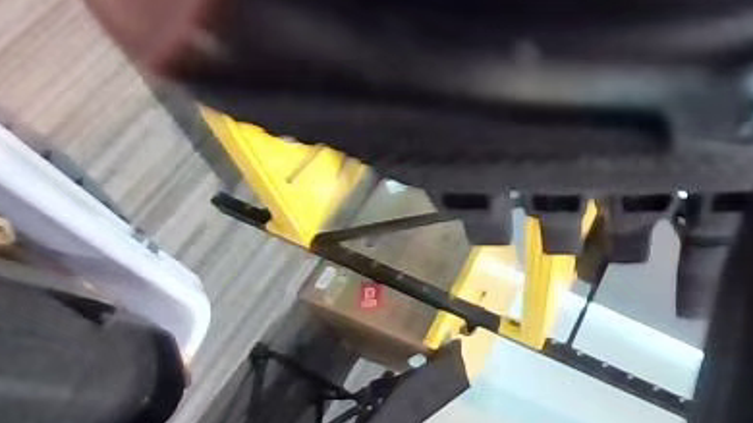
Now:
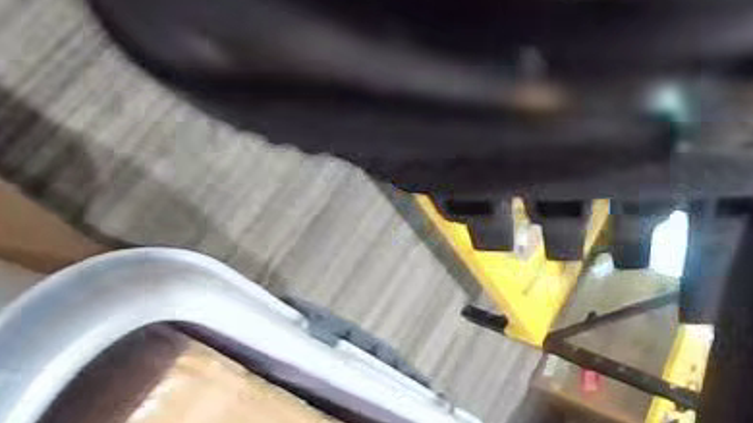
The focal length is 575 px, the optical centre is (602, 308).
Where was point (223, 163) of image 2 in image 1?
out of view
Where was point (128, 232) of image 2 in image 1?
out of view
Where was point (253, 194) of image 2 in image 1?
out of view
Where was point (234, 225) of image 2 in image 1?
out of view
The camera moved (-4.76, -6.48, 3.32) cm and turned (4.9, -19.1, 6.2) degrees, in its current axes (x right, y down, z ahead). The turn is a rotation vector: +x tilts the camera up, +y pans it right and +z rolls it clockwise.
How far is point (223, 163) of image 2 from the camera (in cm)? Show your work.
Match in image 1: out of view, so can't triangulate
Estimated depth ≈ 78.5 cm
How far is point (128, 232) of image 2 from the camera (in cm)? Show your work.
Match in image 1: out of view, so can't triangulate
Estimated depth ≈ 70.2 cm
